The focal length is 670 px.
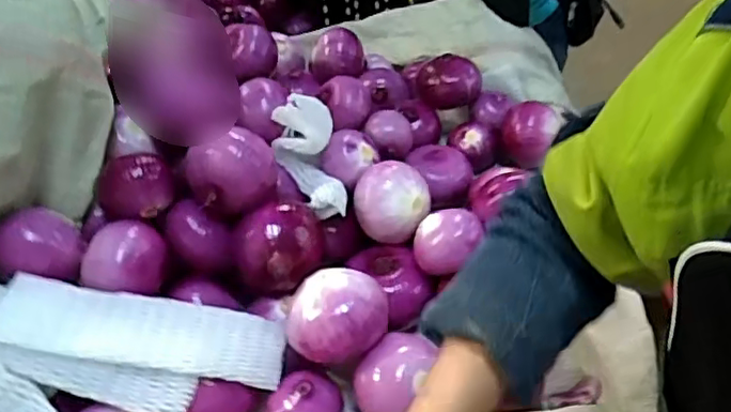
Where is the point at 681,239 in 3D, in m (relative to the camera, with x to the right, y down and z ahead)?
(0.174, 0.018, 0.359)

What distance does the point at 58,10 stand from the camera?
619mm

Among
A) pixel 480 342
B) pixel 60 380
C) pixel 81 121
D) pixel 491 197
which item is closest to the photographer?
pixel 480 342

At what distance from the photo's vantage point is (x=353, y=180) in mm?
729

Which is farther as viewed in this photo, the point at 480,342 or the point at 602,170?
the point at 480,342

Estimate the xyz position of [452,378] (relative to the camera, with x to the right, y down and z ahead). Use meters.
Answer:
(0.053, 0.105, 0.405)

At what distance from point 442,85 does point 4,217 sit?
1.832 ft

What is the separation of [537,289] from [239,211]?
13.91 inches

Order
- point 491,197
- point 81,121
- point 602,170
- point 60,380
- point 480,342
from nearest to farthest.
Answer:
point 602,170
point 480,342
point 60,380
point 81,121
point 491,197

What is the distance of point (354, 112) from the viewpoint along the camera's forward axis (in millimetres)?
833

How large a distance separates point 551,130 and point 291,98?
1.172 ft

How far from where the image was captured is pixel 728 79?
0.287 m

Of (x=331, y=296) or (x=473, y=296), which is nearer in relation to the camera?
(x=473, y=296)

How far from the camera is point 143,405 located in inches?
23.02

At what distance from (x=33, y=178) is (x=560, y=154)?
1.567 ft

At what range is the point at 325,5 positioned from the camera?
1.592 metres

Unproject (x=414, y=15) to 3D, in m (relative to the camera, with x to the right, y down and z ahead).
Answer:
(0.079, -0.305, 1.062)

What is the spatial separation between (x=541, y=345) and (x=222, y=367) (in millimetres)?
302

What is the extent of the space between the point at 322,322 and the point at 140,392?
0.168 m

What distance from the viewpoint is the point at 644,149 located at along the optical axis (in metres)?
0.332

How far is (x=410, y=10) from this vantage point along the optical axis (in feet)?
3.497

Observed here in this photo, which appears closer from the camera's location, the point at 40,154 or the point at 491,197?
the point at 40,154

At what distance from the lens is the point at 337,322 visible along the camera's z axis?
1.913ft
